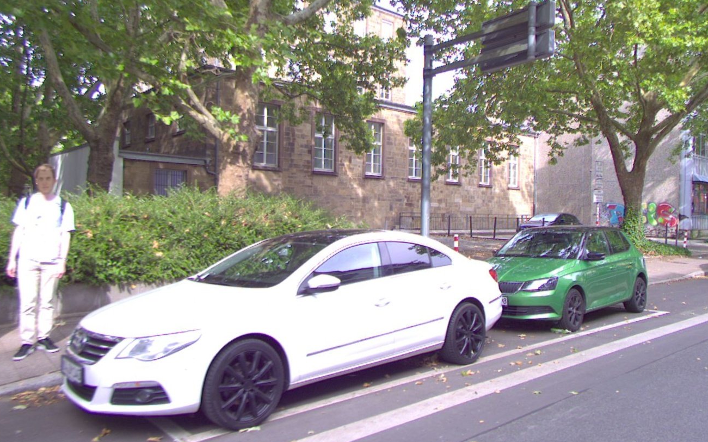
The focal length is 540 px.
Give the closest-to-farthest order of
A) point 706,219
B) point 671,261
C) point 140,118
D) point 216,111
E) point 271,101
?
1. point 216,111
2. point 671,261
3. point 271,101
4. point 140,118
5. point 706,219

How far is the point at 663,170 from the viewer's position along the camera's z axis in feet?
117

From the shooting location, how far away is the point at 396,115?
32162 millimetres

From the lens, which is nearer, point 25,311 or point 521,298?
point 25,311

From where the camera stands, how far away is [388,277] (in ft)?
16.6

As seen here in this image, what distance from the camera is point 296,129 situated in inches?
1087

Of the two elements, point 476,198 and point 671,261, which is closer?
point 671,261

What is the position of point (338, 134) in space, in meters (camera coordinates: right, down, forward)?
(-0.83, -4.52, 29.28)

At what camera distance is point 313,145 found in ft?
92.4

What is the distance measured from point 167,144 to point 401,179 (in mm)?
13450

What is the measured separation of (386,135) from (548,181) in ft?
56.8

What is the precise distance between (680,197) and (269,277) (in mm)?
37331

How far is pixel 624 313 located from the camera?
28.8ft

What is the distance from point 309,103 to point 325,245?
24.1m

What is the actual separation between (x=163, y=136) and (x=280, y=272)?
84.8ft

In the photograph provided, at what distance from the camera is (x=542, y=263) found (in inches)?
301

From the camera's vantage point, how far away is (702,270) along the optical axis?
16.0m

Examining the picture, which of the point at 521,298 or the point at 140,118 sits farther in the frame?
the point at 140,118

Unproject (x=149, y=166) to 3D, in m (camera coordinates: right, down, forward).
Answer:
(-8.67, -2.22, 22.80)

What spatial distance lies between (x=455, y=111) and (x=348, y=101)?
4232 mm

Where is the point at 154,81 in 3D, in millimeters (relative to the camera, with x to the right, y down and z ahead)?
(-3332, -2243, 8951)

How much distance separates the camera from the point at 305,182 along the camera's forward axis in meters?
28.0

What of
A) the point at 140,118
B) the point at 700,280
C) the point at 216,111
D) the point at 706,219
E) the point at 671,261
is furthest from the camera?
the point at 706,219
